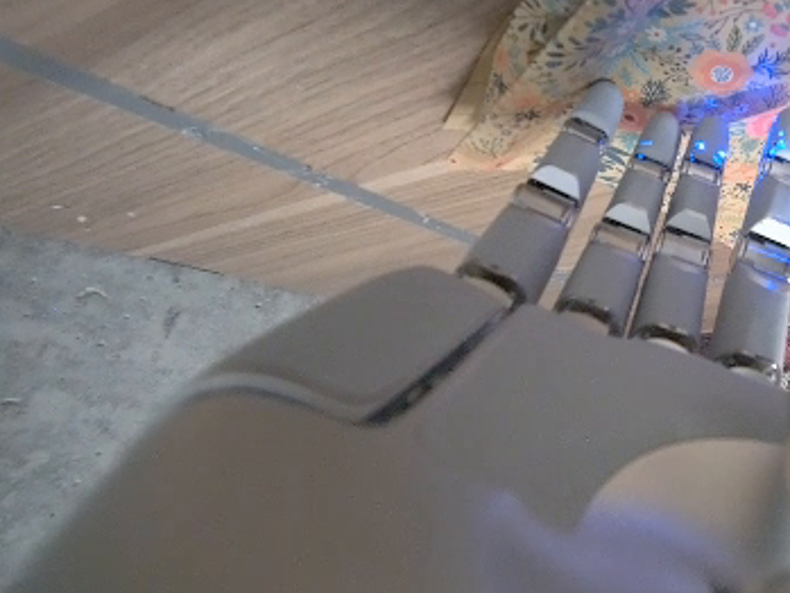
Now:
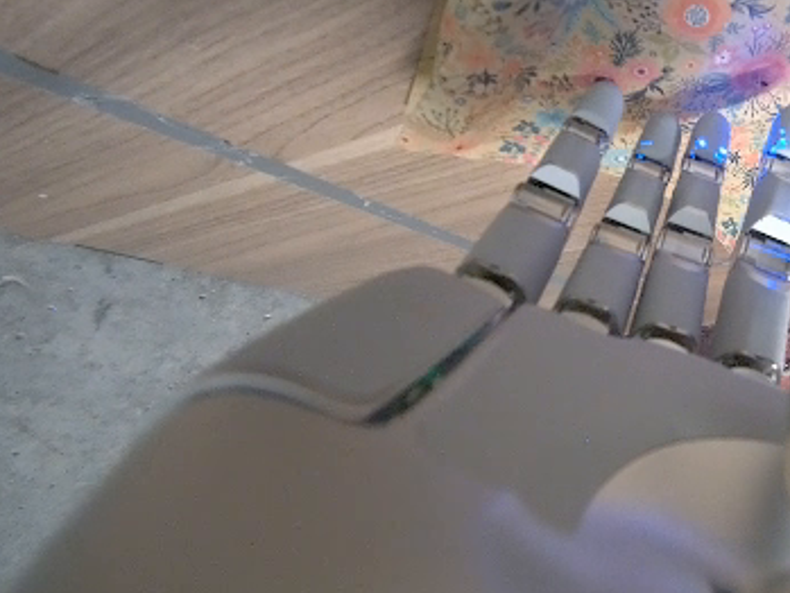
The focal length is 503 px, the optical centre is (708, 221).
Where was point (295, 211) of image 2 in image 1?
[357, 227]
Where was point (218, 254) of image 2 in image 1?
[277, 265]
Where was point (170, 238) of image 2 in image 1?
[237, 251]
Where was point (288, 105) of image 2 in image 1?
[371, 134]
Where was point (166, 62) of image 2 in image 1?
[272, 99]
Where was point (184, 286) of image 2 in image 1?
[242, 295]
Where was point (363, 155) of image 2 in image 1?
[430, 177]
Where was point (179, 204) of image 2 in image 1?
[253, 221]
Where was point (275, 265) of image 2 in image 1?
[327, 276]
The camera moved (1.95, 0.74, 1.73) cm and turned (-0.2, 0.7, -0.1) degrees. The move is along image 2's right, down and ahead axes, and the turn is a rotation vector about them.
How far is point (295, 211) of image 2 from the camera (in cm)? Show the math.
Same point in image 1: (357, 227)
Lens distortion: small
With the camera's turn undone = (357, 227) rotated by (0.2, -0.7, 0.1) degrees = (348, 225)
Parallax in x = 348 - 295 = 53 px
Pixels from centre = 348 - 708 = -360 px
Depth = (focal length * move right - pixels from centre * move ahead) / parallax = (503 * 1.95 - (-360) * 1.73) / 53 = (980.85 - (-622.8)) / 53 = 1603.65 / 53 = 30.3 cm
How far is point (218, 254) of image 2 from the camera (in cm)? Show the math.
Same point in image 1: (277, 265)
Lens distortion: small
With the camera's turn undone = (277, 265) rotated by (0.2, -0.7, 0.1) degrees = (266, 263)
Parallax in x = 266 - 218 = 48 px
Pixels from centre = 266 - 708 = -442 px
Depth = (focal length * move right - pixels from centre * move ahead) / parallax = (503 * 1.95 - (-442) * 1.73) / 48 = (980.85 - (-764.66)) / 48 = 1745.51 / 48 = 36.4 cm
